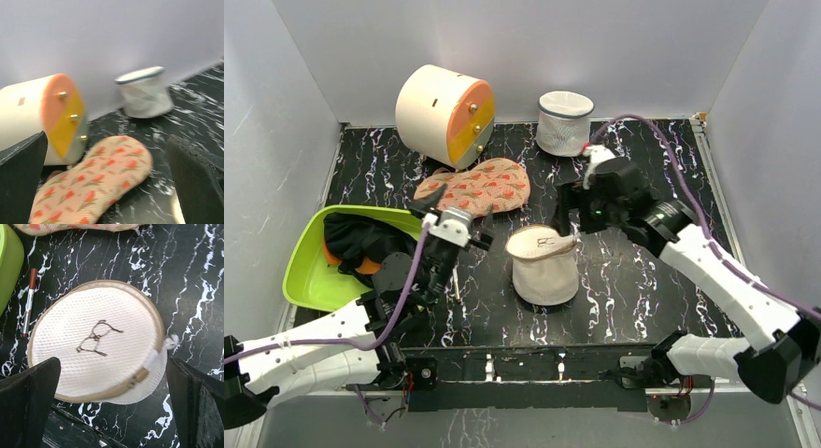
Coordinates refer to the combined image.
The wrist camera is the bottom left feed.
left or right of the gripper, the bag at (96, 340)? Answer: Left.
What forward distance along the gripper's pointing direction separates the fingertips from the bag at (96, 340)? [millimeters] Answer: 67 mm from the fingertips.
